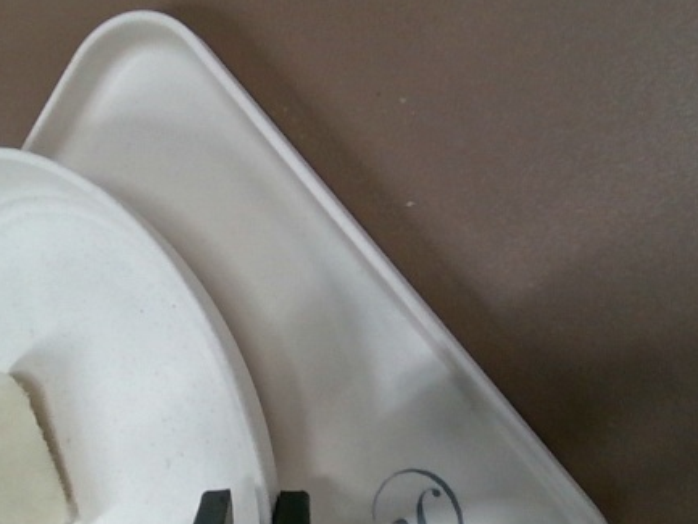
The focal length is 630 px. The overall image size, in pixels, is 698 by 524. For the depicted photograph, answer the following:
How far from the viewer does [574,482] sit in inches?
5.56

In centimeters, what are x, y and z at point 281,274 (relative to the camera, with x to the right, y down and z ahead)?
(-1.9, 0.4, 17.5)

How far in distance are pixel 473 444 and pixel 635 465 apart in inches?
1.39

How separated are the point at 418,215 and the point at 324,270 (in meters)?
0.029

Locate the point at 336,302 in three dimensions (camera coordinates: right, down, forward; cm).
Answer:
(-0.4, 1.1, 16.8)

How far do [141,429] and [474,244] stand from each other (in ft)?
0.409

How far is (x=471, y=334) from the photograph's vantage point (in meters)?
0.155

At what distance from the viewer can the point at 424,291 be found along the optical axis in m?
0.160

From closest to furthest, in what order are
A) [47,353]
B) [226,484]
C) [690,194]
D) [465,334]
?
[690,194], [465,334], [226,484], [47,353]

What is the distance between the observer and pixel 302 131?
0.173 meters

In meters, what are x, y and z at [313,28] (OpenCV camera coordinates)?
(-0.010, -0.063, 0.171)

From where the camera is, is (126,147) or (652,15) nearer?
(652,15)

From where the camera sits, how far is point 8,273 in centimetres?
22.1

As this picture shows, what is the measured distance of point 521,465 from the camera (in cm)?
14.9

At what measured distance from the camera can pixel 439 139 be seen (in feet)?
0.514

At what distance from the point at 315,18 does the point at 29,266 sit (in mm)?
133

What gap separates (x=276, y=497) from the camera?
15.6cm

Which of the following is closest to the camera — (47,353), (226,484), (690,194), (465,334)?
(690,194)

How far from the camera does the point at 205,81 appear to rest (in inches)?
7.19

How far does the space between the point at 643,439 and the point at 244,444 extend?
3.79 inches

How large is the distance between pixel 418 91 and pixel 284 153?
3.7 cm

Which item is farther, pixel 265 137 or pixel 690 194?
pixel 265 137

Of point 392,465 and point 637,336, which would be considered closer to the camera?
point 637,336
